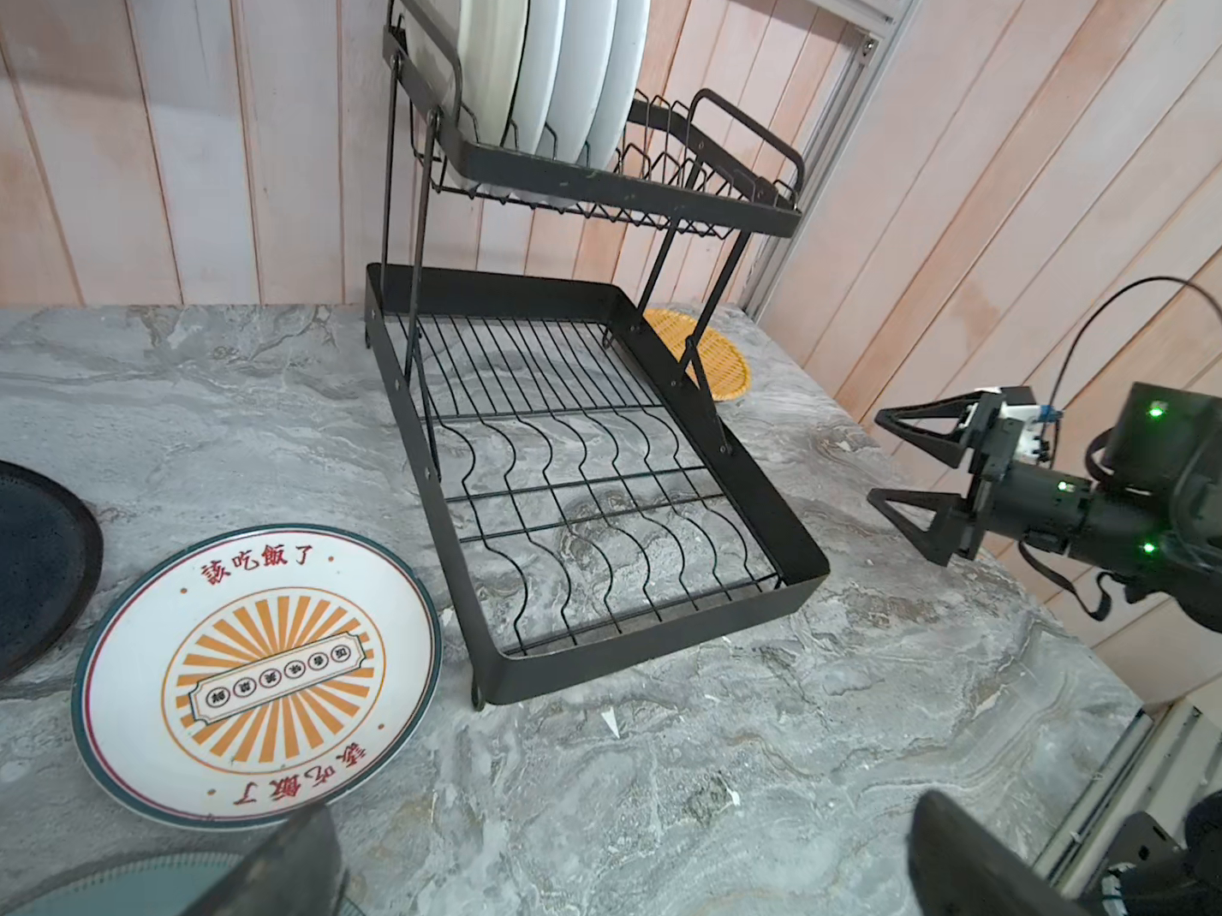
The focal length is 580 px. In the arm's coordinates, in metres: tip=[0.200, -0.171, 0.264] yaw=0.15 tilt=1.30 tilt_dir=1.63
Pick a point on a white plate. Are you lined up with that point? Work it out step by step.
White plate: at (259, 667)
Going straight down, the gripper lands: below the picture
Error right in the picture ≈ -0.143 m
Error up in the picture ≈ 0.154 m
Picture right, in the arm's axes = (cos(yaw), sin(yaw)) = (cos(0.15), sin(0.15)) = (0.989, 0.149)
Picture up, in the arm's axes = (-sin(yaw), cos(yaw)) = (-0.149, 0.989)
Move = error right * picture right + error up * picture up = -0.143 * (0.989, 0.149) + 0.154 * (-0.149, 0.989) = (-0.164, 0.131) m
Goal = tip + move = (0.200, -0.171) + (-0.164, 0.131) = (0.036, -0.040) m
Length of the move = sqrt((-0.164)^2 + 0.131^2) = 0.210 m
Lined up (within 0.02 m)? 0.210 >= 0.02, so no
